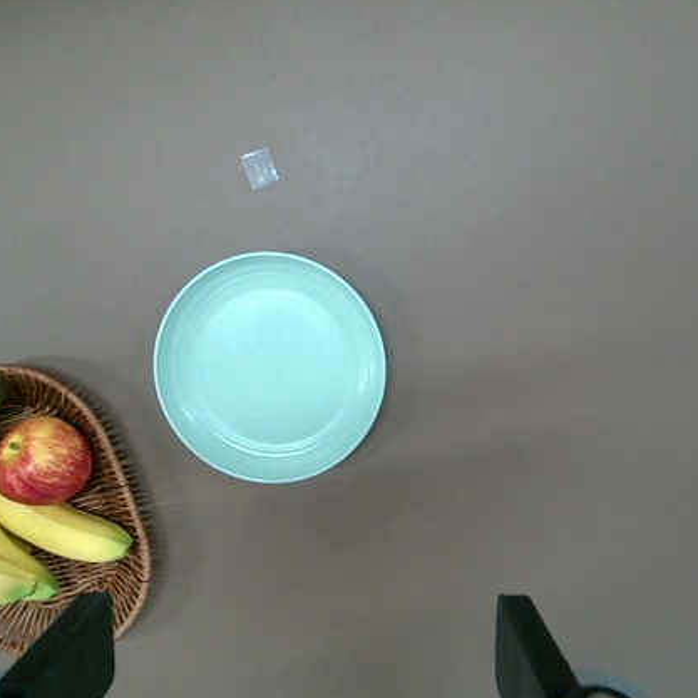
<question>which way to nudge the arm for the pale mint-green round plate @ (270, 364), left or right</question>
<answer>Left, as far as I can tell.</answer>
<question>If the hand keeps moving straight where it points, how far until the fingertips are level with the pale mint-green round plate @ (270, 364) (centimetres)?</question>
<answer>Still 41cm.</answer>
